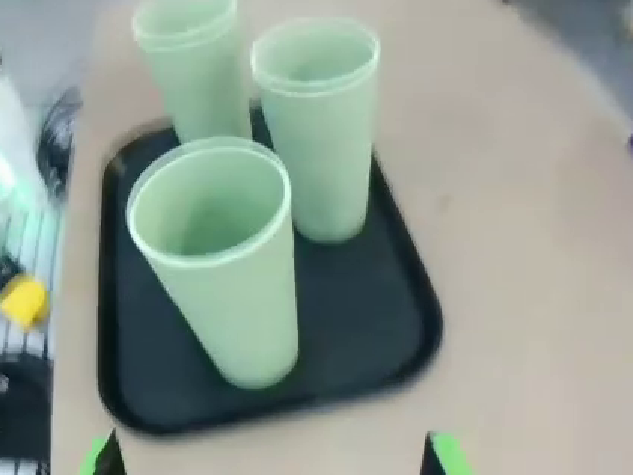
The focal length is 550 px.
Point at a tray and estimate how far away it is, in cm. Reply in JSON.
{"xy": [370, 312], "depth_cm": 41.1}
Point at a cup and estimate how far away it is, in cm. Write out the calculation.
Pixel: (312, 64)
Opposite edges: (270, 130), (374, 130)
Apparent size = 374 - 270 = 104 px
Actual size ≈ 7.4 cm
Depth = focal length × actual size / apparent size = 550 × 7.4 / 104 = 39.1 cm
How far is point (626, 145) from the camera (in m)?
0.480
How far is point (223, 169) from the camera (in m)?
0.307
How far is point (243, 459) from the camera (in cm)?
36.6
